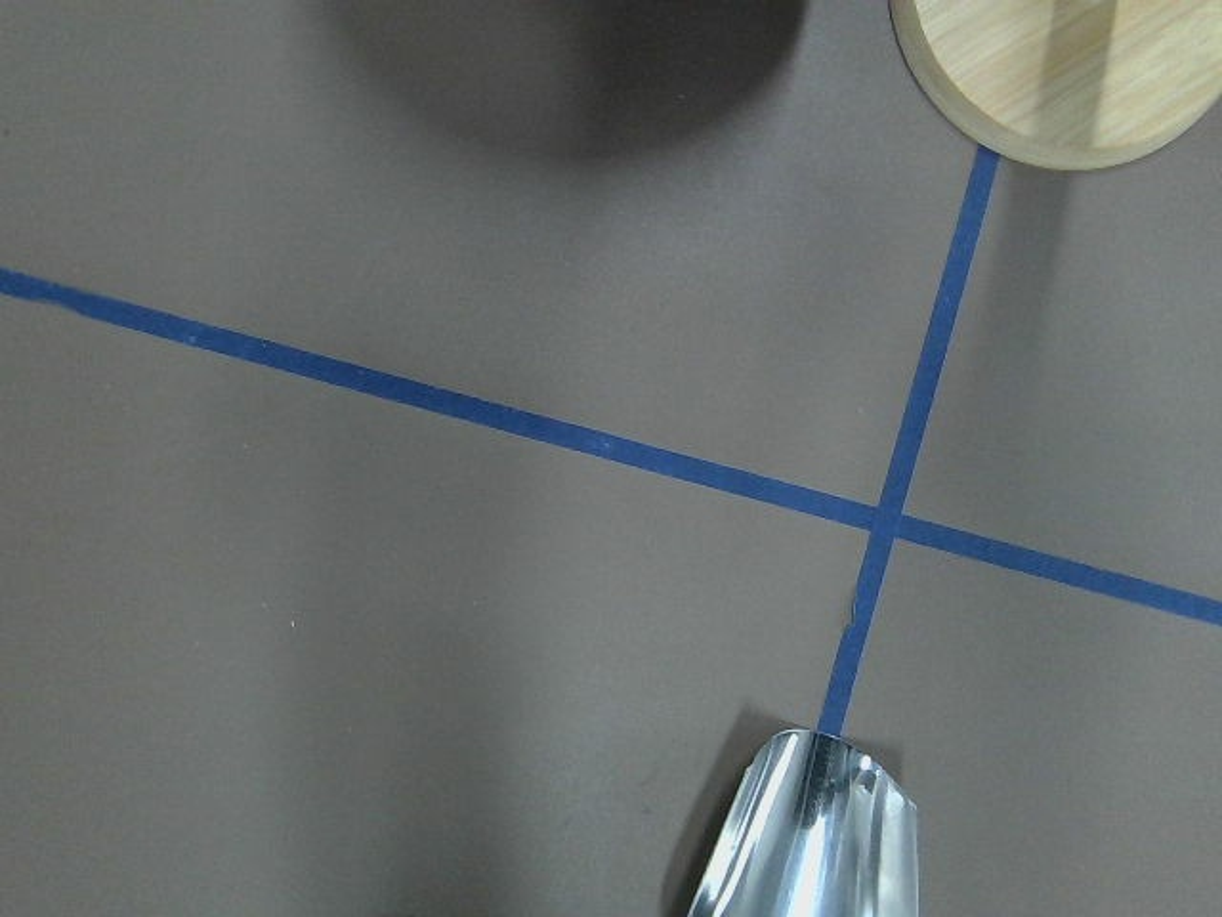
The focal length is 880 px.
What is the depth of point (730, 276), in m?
0.357
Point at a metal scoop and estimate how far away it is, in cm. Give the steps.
Location: (816, 841)
Edges: (726, 823), (915, 823)
Apparent span = 915 - 726 = 189 px
True span: about 7.5 cm
Depth = focal length * true span / apparent span = 880 * 7.5 / 189 = 34.9 cm
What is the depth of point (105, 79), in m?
0.348
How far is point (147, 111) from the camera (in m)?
0.348
